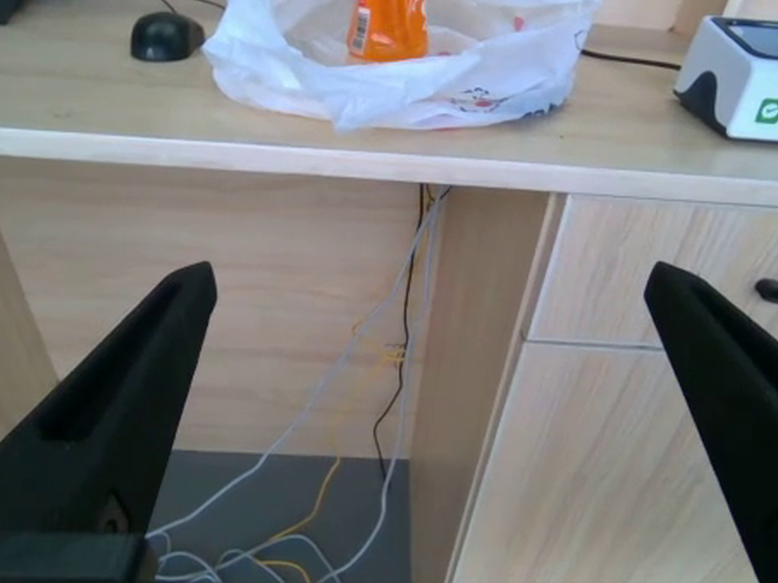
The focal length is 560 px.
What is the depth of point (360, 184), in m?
0.866
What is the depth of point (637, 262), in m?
0.425
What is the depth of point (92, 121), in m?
0.391
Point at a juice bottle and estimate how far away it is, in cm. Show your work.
Location: (388, 33)
Edge pixels: (351, 22), (426, 22)
Span in pixels = 426 - 351 = 75 px
Actual span: about 6.1 cm
Distance = focal length * actual span / span in pixels = 560 * 6.1 / 75 = 45.5 cm
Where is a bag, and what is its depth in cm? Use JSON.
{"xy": [491, 78], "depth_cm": 38.5}
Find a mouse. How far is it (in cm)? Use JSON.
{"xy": [166, 35], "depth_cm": 49.1}
